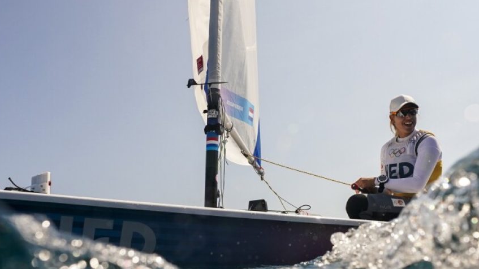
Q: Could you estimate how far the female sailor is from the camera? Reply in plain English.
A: Its depth is about 15.5 ft.
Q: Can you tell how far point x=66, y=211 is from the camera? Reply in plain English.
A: About 12.5 ft from the camera.
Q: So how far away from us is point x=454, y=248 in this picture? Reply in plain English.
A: 8.2 ft or so.
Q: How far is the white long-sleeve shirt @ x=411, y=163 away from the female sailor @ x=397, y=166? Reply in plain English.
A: About 0.3 ft.
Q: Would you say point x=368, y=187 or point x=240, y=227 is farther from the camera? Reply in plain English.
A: Point x=368, y=187 is farther.
